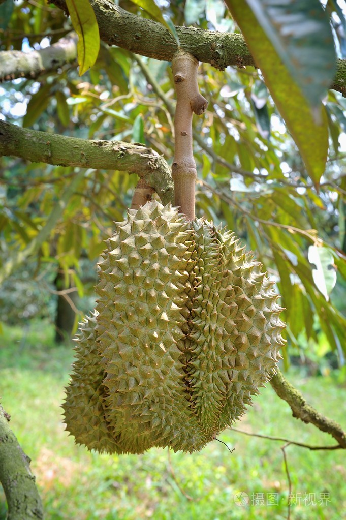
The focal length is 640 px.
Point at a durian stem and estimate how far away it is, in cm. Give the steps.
Position in the image: (184, 130)
Edge pixels: (186, 52), (186, 216)
Span in pixels = 216 - 52 = 164 px
Actual span: about 17.1 cm
Distance from the camera = focal length * actual span / span in pixels = 640 * 17.1 / 164 = 66.7 cm
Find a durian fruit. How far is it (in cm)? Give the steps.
Position in the image: (172, 319)
Edge pixels: (147, 448), (197, 64)
Span in pixels = sqrt((197 - 147)^2 + (448 - 64)^2) = 387 px
Actual span: about 39.3 cm
Distance from the camera = focal length * actual span / span in pixels = 640 * 39.3 / 387 = 65.0 cm
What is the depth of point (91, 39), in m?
0.626
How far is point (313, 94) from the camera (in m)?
0.392
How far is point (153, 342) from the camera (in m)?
0.614
